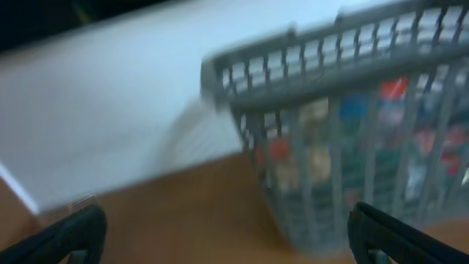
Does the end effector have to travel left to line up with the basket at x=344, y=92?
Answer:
No
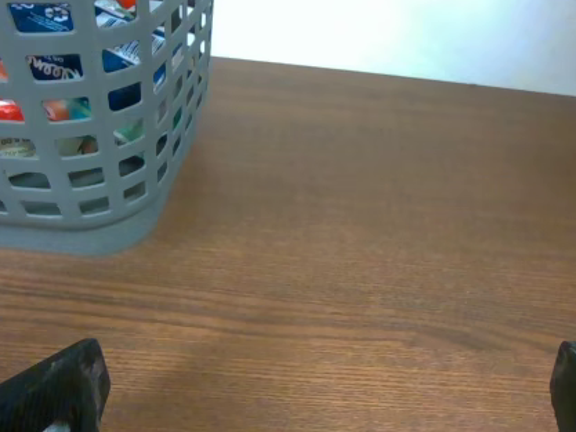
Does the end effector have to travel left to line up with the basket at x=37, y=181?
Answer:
Yes
